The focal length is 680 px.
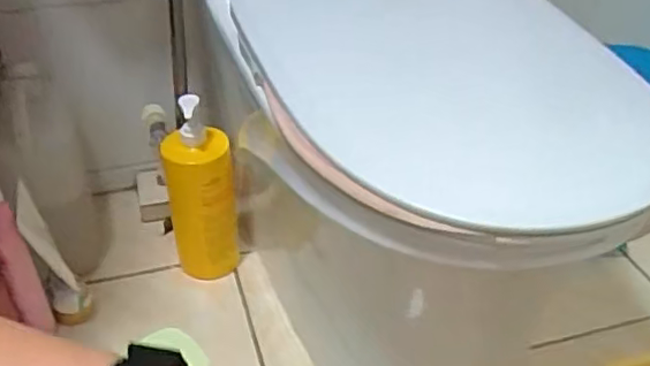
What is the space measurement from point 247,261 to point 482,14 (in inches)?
20.45

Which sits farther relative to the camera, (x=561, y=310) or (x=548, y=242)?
(x=561, y=310)

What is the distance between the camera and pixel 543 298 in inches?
41.39

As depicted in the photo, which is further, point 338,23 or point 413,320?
point 413,320

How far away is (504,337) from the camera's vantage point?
1.10m

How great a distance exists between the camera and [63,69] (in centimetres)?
108.4

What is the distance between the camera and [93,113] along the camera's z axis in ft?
3.74

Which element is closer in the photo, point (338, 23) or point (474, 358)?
point (338, 23)

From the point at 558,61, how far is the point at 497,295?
15.37 inches

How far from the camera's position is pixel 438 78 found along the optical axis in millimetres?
951

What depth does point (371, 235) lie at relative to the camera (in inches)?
21.93

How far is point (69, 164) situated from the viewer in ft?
3.34

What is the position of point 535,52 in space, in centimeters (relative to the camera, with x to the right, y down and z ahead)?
(27.7, -17.2, 90.2)

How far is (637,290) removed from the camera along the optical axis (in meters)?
1.04

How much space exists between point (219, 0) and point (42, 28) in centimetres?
34.0

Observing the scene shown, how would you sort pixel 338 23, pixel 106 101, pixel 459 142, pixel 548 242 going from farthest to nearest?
pixel 106 101 → pixel 459 142 → pixel 338 23 → pixel 548 242

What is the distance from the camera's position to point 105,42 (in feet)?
3.45

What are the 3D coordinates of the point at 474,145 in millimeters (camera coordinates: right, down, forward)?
(220, -55, 1010)

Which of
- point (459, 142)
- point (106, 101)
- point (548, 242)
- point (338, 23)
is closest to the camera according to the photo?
point (548, 242)

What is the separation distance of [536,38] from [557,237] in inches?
17.87

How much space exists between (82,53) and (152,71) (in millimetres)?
110

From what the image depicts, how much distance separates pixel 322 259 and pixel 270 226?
11.2 cm

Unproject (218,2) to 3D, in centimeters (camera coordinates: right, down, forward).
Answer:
(-13.6, -23.0, 87.2)
